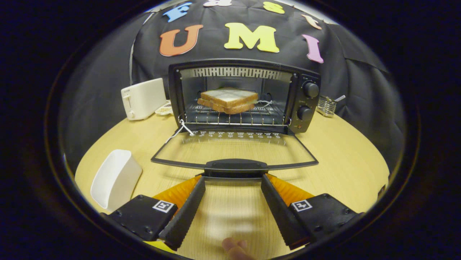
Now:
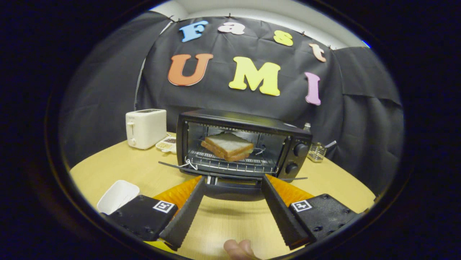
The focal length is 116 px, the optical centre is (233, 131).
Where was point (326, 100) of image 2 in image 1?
[329, 61]
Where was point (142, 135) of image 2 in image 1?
[140, 105]
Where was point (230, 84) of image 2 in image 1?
[226, 45]
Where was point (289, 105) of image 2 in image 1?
[290, 61]
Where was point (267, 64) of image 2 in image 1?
[261, 27]
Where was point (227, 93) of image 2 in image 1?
[224, 53]
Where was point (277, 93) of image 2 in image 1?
[276, 50]
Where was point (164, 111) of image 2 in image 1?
[160, 79]
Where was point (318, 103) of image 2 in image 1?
[321, 61]
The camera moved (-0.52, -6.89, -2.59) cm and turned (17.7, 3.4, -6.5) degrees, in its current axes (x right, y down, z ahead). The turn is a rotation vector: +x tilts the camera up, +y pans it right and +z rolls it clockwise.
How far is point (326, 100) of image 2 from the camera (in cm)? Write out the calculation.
Same point in image 1: (329, 61)
Lens distortion: too large to triangulate
Depth by eye ≈ 71.6 cm
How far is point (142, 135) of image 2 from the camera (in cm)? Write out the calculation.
Same point in image 1: (140, 105)
Lens distortion: too large to triangulate
Depth by eye ≈ 34.1 cm
